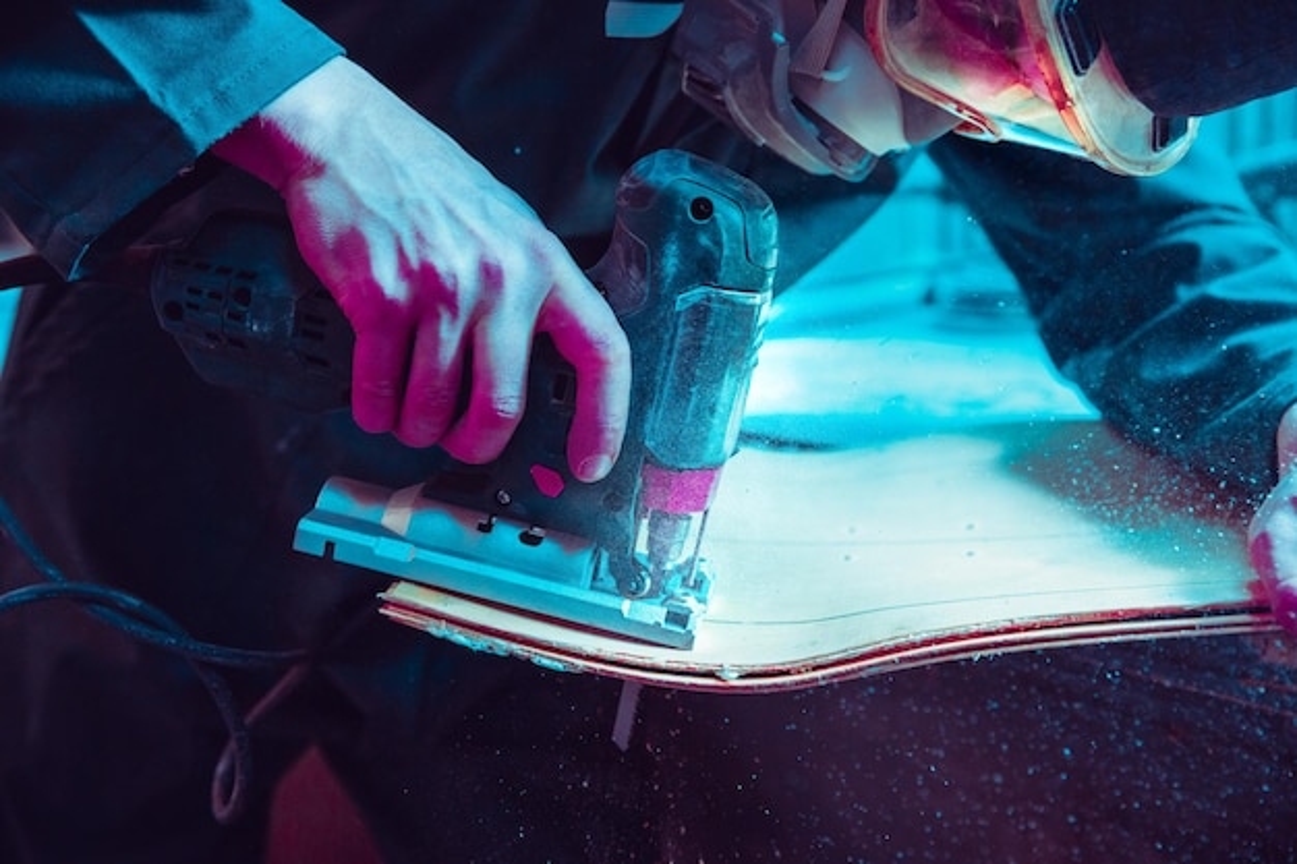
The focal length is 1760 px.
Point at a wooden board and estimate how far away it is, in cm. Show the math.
Location: (914, 525)
Edges: (386, 593), (1200, 487)
Apparent size = √((1200 - 386)² + (593 - 487)²) = 821 px
Actual size ≈ 34.1 cm
Depth = focal length · actual size / apparent size = 1760 · 34.1 / 821 = 73.1 cm
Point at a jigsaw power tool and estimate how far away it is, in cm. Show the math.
Location: (527, 487)
Edges: (197, 369), (738, 419)
Apparent size = √((738 - 197)² + (419 - 369)²) = 543 px
Actual size ≈ 20.4 cm
Depth = focal length · actual size / apparent size = 1760 · 20.4 / 543 = 66.1 cm
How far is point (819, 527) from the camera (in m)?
0.746
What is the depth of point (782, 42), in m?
0.696
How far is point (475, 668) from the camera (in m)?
0.778
